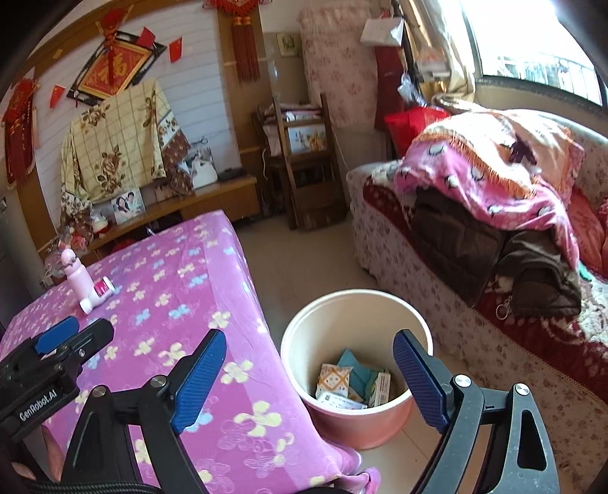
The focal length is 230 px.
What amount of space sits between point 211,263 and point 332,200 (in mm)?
1192

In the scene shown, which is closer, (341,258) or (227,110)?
(341,258)

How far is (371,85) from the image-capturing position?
119.1cm

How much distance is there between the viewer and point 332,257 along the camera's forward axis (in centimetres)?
128.2

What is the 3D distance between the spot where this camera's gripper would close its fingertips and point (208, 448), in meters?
0.196

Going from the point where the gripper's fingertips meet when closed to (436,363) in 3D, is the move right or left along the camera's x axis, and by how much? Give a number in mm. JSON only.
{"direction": "right", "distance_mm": 50}

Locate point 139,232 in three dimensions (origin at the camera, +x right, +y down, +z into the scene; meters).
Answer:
(-1.151, -0.260, 1.308)

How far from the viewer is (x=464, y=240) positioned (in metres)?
0.469

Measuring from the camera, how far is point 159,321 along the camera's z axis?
0.361 metres

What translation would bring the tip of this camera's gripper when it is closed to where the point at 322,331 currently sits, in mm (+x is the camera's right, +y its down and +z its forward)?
(34, 101, 382)

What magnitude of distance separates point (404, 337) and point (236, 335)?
0.896ft

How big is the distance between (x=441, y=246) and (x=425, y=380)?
1.737 feet

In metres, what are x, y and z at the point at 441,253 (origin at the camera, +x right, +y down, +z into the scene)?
(0.332, -0.041, 0.508)

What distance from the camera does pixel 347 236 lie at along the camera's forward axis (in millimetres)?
1453

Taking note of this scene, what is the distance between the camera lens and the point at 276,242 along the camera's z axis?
1.523m

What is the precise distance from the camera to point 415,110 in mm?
731

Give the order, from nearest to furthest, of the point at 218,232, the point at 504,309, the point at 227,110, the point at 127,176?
the point at 504,309 < the point at 218,232 < the point at 127,176 < the point at 227,110

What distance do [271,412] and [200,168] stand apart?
1.771 meters

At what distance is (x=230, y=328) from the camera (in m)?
0.334

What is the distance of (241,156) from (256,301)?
1610mm

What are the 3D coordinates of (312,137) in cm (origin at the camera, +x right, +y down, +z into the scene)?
(3.8, -86.9, 136.9)

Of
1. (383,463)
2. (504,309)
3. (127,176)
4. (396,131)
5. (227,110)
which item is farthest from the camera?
(227,110)

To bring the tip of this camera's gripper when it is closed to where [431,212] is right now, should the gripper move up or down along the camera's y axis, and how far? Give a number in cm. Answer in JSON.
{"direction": "up", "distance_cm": 18.3}

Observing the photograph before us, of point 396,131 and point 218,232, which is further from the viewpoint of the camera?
point 396,131

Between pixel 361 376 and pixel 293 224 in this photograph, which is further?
pixel 293 224

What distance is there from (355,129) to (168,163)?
1290mm

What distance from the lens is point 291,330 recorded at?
0.427m
